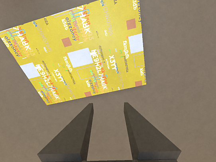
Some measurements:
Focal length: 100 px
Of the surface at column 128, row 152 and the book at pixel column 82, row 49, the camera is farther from the surface at column 128, row 152.
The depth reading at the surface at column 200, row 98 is 0.215 m.
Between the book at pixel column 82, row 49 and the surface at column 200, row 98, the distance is 0.273 m.
